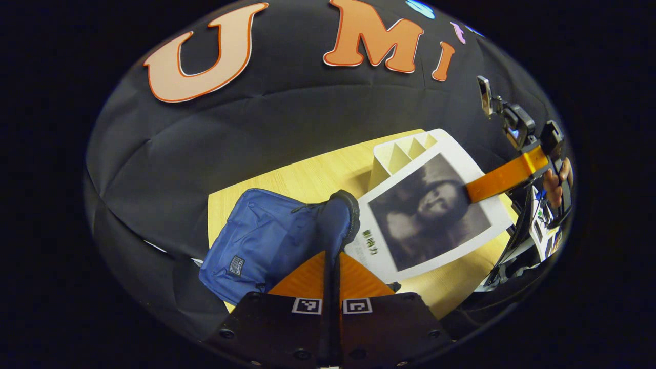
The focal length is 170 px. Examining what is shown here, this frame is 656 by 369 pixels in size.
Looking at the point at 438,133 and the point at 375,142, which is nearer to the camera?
the point at 438,133

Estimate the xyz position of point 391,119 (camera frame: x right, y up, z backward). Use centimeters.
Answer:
(26.9, 32.6, -59.2)

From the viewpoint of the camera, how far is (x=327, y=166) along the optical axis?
1.974 ft

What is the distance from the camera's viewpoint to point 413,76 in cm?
41.9

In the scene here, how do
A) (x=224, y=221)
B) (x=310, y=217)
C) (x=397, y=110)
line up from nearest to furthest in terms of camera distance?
1. (x=310, y=217)
2. (x=224, y=221)
3. (x=397, y=110)

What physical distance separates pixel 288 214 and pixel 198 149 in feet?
1.158

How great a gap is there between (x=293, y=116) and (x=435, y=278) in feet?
2.165

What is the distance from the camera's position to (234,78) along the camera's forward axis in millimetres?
247

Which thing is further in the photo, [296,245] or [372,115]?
[372,115]

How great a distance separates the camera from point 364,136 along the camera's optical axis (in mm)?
634

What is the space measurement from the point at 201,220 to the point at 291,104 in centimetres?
57.0

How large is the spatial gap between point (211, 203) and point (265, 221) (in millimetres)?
329

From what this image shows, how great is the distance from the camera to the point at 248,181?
56.6cm

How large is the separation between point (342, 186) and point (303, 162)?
0.199 m

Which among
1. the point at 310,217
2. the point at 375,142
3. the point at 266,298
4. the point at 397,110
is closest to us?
the point at 266,298

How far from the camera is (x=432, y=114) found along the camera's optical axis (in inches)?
26.28

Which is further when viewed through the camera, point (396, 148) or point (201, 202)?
point (201, 202)

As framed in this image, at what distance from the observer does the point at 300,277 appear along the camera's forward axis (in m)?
0.093

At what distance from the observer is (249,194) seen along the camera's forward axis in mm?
388

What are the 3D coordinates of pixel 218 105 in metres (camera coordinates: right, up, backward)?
(-0.271, 0.236, -0.293)

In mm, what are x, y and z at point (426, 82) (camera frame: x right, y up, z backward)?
(431, 518, -464)

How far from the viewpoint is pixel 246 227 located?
1.114 feet

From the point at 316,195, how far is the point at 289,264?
0.279 metres
